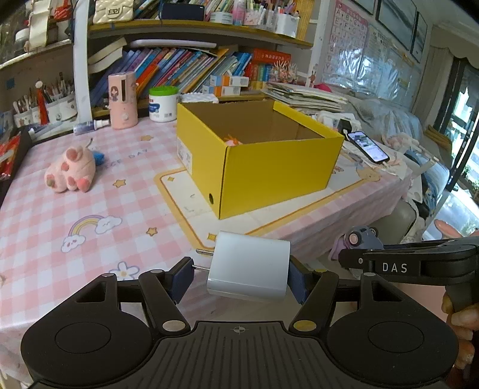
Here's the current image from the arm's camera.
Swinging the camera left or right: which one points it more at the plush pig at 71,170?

left

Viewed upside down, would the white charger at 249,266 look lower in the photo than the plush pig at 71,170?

no

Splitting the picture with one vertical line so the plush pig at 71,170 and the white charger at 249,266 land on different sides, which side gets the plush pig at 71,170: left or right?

left

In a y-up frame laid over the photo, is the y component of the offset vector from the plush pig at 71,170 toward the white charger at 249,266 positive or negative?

negative

